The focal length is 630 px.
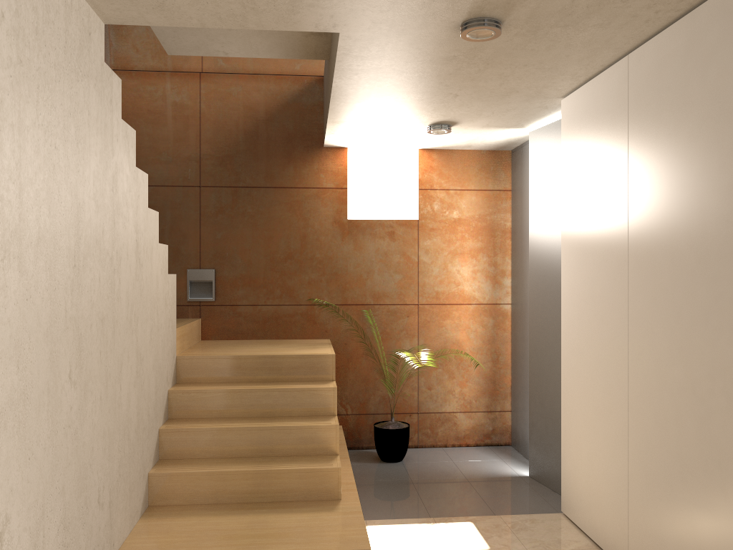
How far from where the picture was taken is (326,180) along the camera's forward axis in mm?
5283

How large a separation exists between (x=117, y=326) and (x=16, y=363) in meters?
1.00

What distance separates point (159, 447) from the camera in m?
3.69

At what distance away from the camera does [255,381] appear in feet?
13.9

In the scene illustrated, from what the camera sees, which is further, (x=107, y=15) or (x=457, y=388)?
(x=457, y=388)

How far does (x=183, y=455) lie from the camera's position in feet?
12.2

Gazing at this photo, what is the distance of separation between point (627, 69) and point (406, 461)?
3.26 metres

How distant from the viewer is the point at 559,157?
13.9ft

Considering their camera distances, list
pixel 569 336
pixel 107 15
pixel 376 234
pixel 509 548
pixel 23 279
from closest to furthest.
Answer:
pixel 23 279, pixel 107 15, pixel 509 548, pixel 569 336, pixel 376 234

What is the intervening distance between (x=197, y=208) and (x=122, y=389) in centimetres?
248

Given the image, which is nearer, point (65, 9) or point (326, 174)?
point (65, 9)

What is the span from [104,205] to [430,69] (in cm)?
174

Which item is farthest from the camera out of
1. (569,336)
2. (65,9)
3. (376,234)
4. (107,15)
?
(376,234)

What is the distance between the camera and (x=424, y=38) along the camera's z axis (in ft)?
9.38

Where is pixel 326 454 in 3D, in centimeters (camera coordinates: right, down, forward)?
(-24, 107, 379)

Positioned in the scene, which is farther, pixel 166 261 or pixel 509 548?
pixel 166 261

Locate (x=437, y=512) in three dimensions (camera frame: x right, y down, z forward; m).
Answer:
(0.43, 1.46, 3.91)

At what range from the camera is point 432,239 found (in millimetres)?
5369

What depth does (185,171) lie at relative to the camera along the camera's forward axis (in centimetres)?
518

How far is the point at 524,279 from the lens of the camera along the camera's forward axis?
5.10 meters

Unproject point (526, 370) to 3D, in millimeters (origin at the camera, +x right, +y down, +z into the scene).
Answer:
(1273, 761, 5053)

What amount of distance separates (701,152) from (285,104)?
354 centimetres

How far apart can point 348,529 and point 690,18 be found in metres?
2.73
